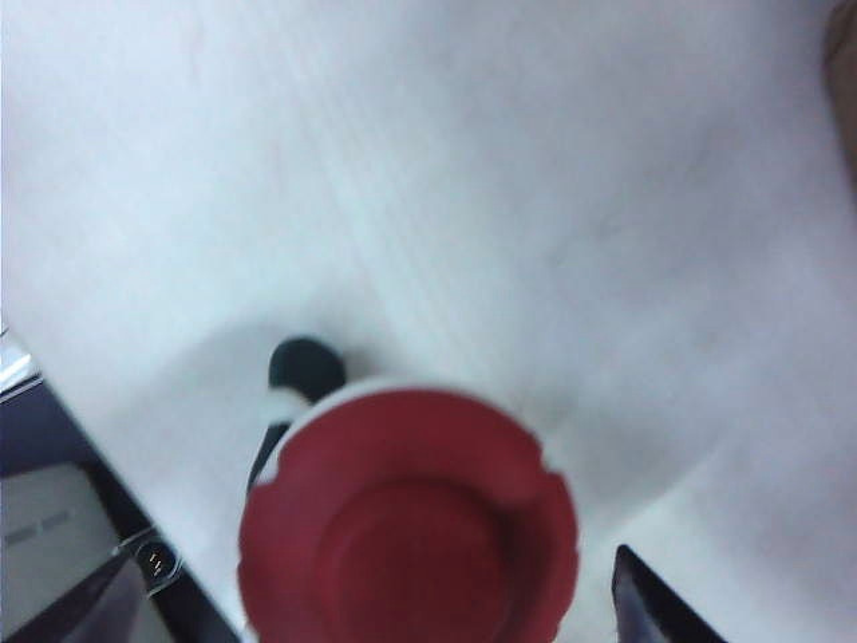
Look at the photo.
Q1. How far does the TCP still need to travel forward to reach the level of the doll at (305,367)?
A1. approx. 69 mm

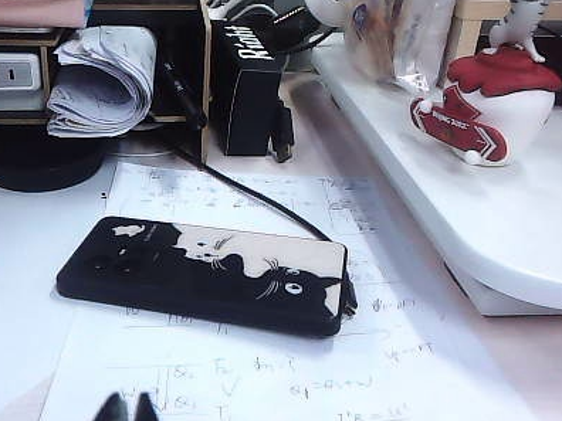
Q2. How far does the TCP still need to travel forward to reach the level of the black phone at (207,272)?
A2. approx. 229 mm

